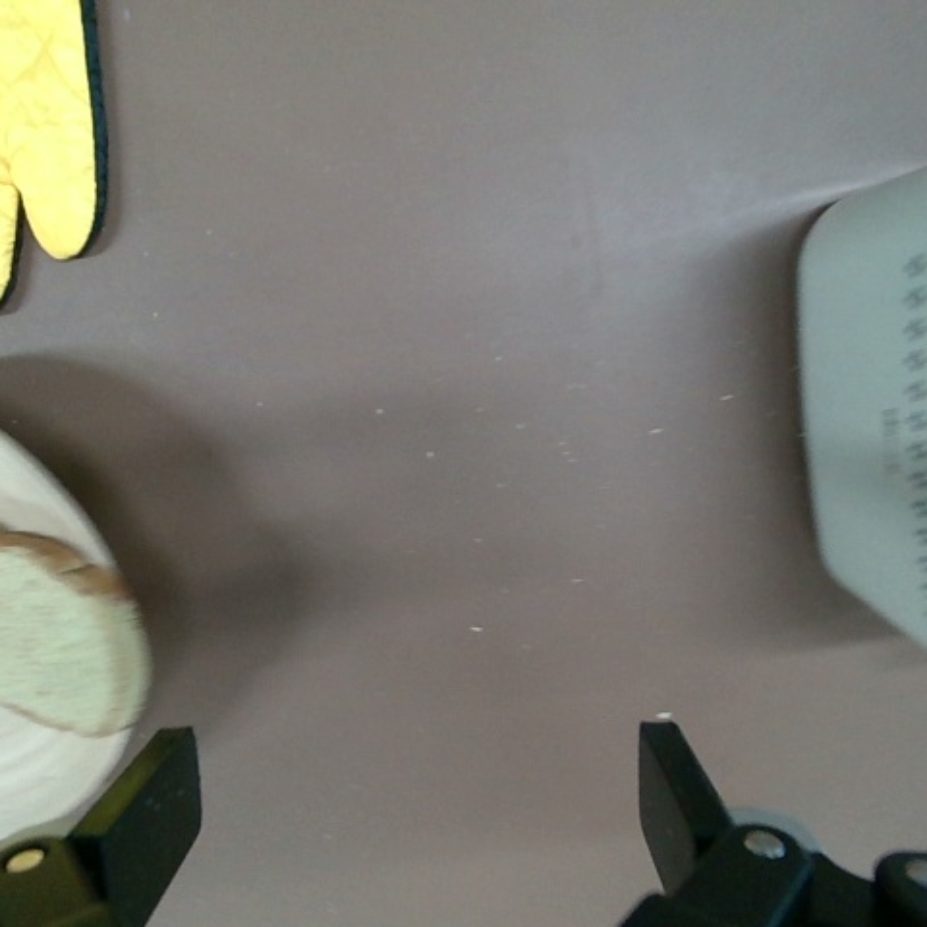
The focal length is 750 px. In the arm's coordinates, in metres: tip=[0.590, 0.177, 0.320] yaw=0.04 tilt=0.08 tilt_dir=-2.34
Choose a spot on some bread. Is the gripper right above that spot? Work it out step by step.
Bread: at (41, 636)
Going straight down, the gripper lands at: (474, 475)
Gap right in the image ≈ -0.234 m
Gap up in the image ≈ -0.070 m
Image right, in the arm's axes = (cos(yaw), sin(yaw)) = (cos(0.04), sin(0.04)) = (0.999, 0.040)
Image up, in the arm's axes = (-sin(yaw), cos(yaw)) = (-0.040, 0.999)
Move = gap right * image right + gap up * image up = -0.234 * (0.999, 0.040) + (-0.070) * (-0.040, 0.999) = (-0.231, -0.079) m
Goal = tip + move = (0.590, 0.177) + (-0.231, -0.079) = (0.359, 0.098) m
Distance to move = sqrt((-0.231)^2 + (-0.079)^2) = 0.244 m
Lined up (within 0.02 m)? 0.244 >= 0.02, so no
